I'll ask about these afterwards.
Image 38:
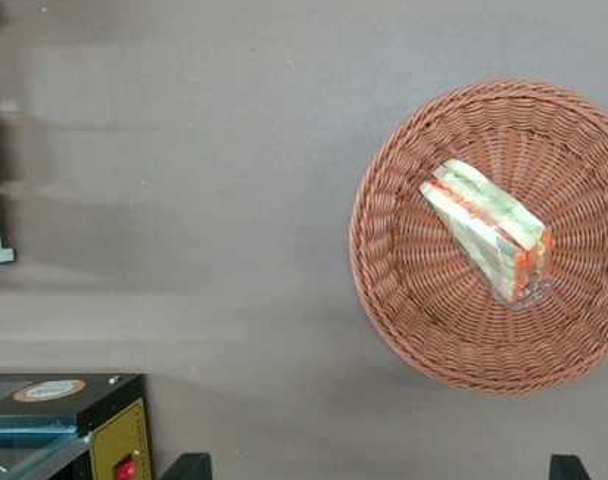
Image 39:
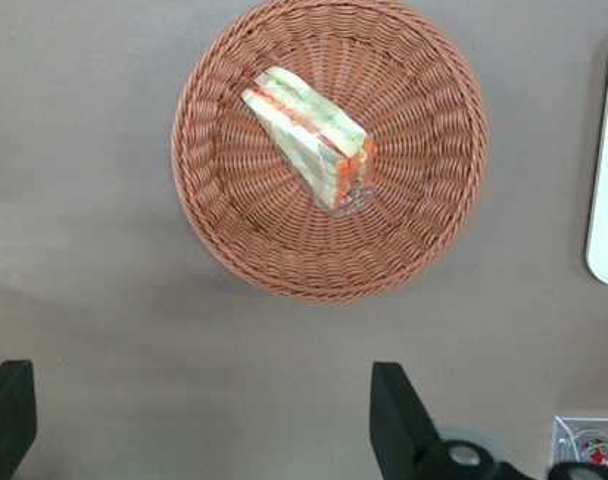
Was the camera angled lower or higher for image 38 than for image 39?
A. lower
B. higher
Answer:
B.
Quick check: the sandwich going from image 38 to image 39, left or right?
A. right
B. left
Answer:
B.
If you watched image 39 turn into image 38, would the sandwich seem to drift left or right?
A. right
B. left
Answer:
A.
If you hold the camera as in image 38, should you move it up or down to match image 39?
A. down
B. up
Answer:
A.
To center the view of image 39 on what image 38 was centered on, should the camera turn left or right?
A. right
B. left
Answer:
B.
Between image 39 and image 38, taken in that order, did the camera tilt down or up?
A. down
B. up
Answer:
B.
